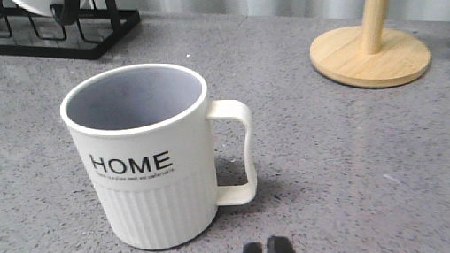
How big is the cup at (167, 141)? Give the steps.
Actual size ≈ 11.6 cm
Opposite edges: (133, 66), (207, 227)
Apparent size = √((207 - 133)² + (227 - 66)²) = 177 px
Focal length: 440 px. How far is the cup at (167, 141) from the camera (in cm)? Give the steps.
Distance from the camera = focal length · actual size / apparent size = 440 · 11.6 / 177 = 28.8 cm
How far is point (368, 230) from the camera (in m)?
0.291
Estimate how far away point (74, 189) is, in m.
0.337
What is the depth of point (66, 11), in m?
0.454
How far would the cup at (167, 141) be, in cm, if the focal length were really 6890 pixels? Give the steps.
Distance from the camera = focal length · actual size / apparent size = 6890 · 11.6 / 177 = 451.5 cm
